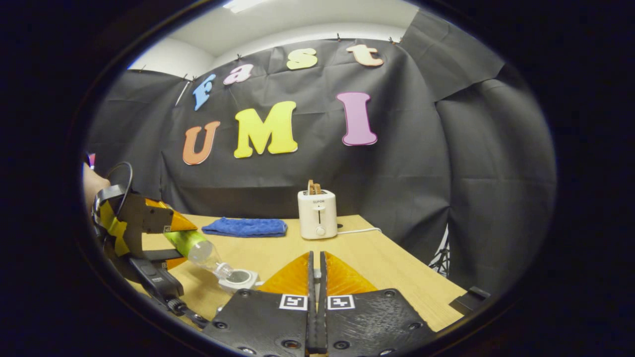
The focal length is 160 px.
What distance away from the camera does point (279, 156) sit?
74.1 cm

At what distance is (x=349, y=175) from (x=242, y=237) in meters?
0.548

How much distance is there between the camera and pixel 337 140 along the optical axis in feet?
2.328

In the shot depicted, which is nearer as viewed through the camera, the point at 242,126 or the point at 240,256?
the point at 240,256

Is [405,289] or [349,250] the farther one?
[349,250]

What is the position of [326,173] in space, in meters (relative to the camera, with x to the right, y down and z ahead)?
(0.035, -0.043, 0.734)

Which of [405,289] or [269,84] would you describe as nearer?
[405,289]

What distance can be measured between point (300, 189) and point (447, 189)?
2.290ft

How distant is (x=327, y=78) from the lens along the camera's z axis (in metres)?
0.736

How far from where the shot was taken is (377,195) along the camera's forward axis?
2.373 feet

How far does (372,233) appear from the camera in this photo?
0.532 m

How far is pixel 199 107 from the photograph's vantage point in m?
0.804

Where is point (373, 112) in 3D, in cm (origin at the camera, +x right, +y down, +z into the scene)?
(26.3, -37.8, 67.1)

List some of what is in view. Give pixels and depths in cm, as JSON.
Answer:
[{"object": "wooden table", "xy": [397, 277], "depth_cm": 24.3}, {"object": "toaster", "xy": [317, 214], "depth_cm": 50.1}, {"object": "blue cloth", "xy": [245, 226], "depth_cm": 56.6}]

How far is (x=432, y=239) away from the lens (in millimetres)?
600

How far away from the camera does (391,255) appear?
34.9cm

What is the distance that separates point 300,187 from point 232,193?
356mm

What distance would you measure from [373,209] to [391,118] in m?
0.517
